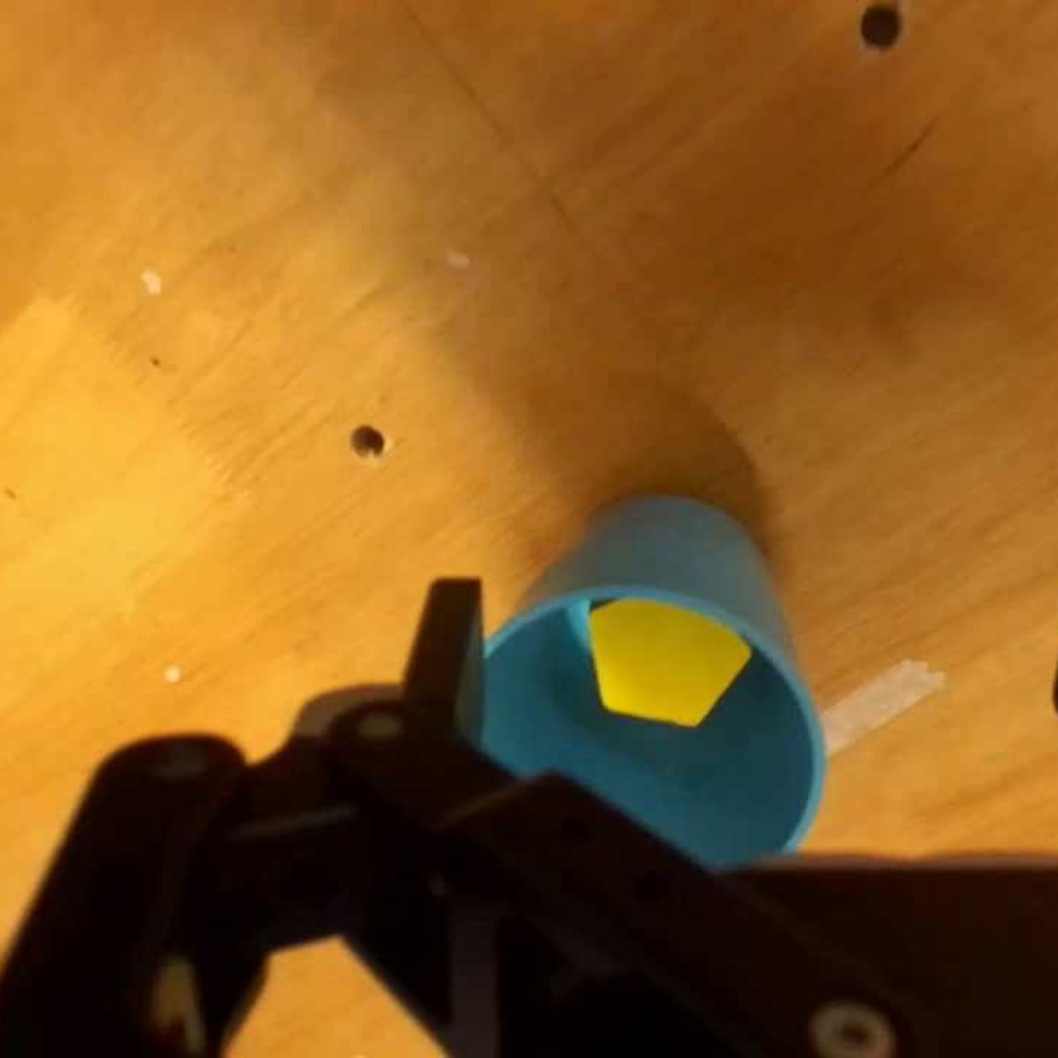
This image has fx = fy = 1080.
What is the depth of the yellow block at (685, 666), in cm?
27.0
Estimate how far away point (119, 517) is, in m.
0.30
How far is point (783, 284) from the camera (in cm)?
25.4
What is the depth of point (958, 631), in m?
0.28
